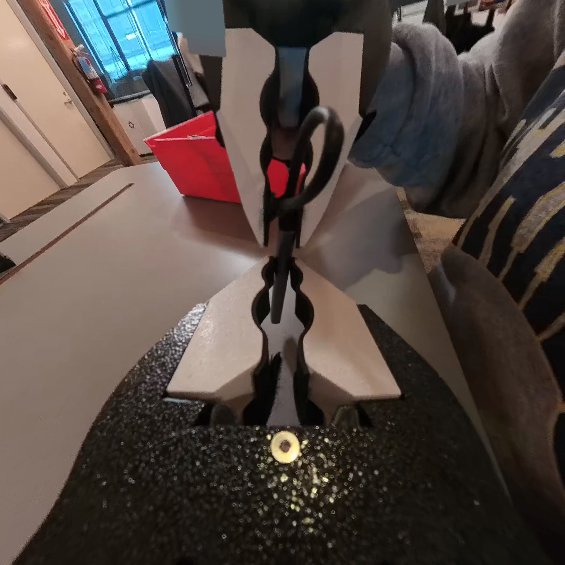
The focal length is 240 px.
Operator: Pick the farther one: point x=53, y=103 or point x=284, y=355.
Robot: Point x=53, y=103.
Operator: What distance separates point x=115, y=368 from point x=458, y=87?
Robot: 15.2 inches.
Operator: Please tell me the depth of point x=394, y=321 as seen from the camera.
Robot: 7.5 inches.
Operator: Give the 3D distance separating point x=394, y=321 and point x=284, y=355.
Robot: 3.6 inches.
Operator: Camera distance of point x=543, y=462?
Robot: 4.5 inches.
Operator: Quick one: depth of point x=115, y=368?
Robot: 8.3 inches.
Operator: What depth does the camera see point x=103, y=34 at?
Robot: 159.5 inches.
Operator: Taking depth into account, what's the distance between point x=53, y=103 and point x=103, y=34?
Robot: 67.9 inches.
